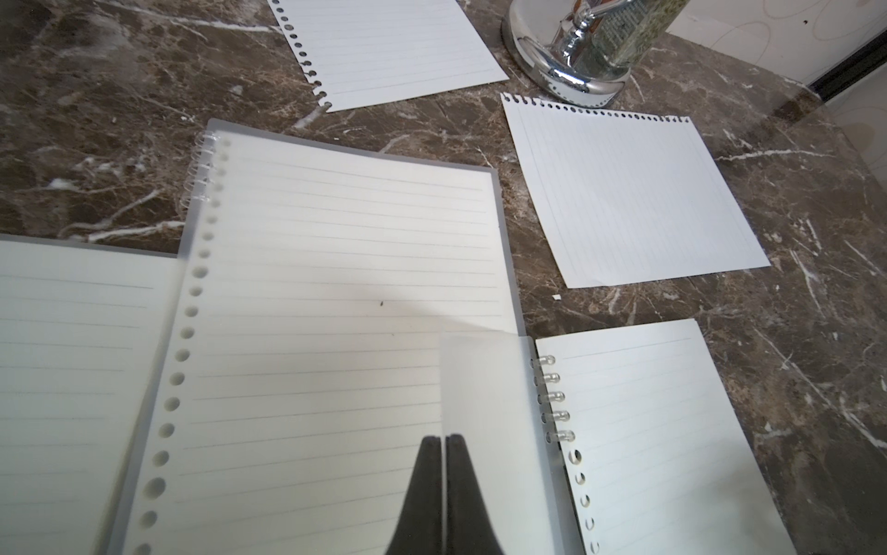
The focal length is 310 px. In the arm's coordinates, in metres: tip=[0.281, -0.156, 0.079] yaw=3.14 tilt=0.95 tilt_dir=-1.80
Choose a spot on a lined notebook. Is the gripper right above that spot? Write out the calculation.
Lined notebook: at (84, 301)
Going straight down, the gripper lands at: (400, 446)
Error right in the image ≈ -0.145 m
Error up in the image ≈ 0.056 m
Image right, in the arm's axes = (cos(yaw), sin(yaw)) = (cos(3.14), sin(3.14)) = (-1.000, 0.002)
Image up, in the arm's axes = (-sin(yaw), cos(yaw)) = (-0.002, -1.000)
Move = error right · image right + error up · image up = -0.145 · (-1.000, 0.002) + 0.056 · (-0.002, -1.000) = (0.145, -0.056) m
New position = tip + move = (0.281, -0.156) + (0.145, -0.056) = (0.426, -0.212) m
Length of the move = √(0.145² + (-0.056)²) = 0.155 m
Lined up (within 0.02 m)? 0.155 ≥ 0.02, so no
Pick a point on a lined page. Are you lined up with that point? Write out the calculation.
Lined page: at (639, 212)
Going straight down, the gripper lands at: (400, 446)
Error right in the image ≈ 0.205 m
Error up in the image ≈ 0.169 m
Image right, in the arm's axes = (cos(yaw), sin(yaw)) = (cos(3.14), sin(3.14)) = (-1.000, 0.002)
Image up, in the arm's axes = (-sin(yaw), cos(yaw)) = (-0.002, -1.000)
Move = error right · image right + error up · image up = 0.205 · (-1.000, 0.002) + 0.169 · (-0.002, -1.000) = (-0.205, -0.169) m
New position = tip + move = (0.281, -0.156) + (-0.205, -0.169) = (0.076, -0.325) m
Length of the move = √((-0.205)² + (-0.169)²) = 0.266 m
Lined up (within 0.02 m)? 0.266 ≥ 0.02, so no
